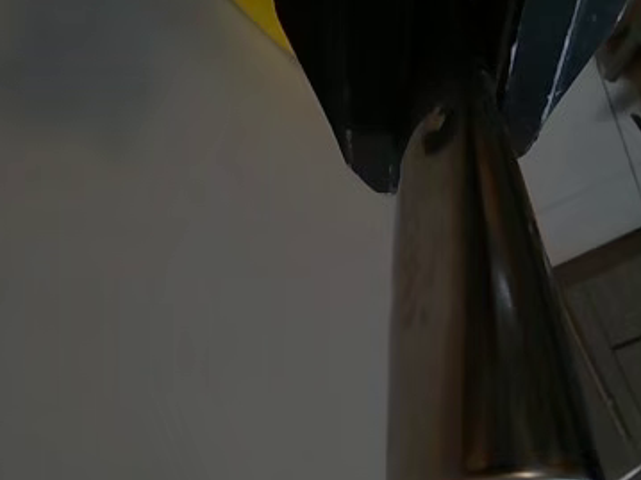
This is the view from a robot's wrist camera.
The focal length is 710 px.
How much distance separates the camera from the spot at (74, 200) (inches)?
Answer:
14.8
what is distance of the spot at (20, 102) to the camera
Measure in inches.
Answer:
14.8
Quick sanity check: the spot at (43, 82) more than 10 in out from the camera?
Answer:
yep
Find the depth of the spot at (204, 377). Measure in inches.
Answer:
15.9
